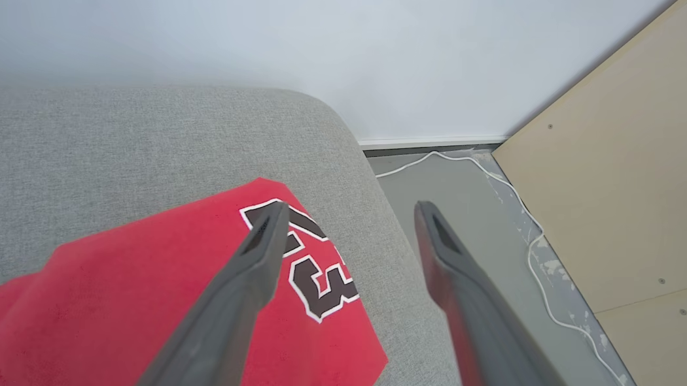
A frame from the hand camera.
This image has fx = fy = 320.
Query: In this picture, how far from the camera is the garment located at 140,309?
Result: approx. 165 millimeters
Query: Tell me the distance from the viewpoint to the surface at 299,291.
Result: approx. 207 millimeters
Query: Need depth of the beige panel located at 663,159 from the camera.
Result: approx. 631 millimeters
Query: Depth check: is the surface at 483,160 in front of the surface at 260,117 from the camera's point of view? (Y/N)
Result: N
Query: For this photo, is the surface at 145,151 or the surface at 139,255 closer to the camera?
Result: the surface at 139,255
Query: What depth does the camera see the surface at 88,187 at?
Result: approx. 240 millimeters
Query: Depth estimate for the surface at 274,113, please.
Result: approx. 371 millimeters
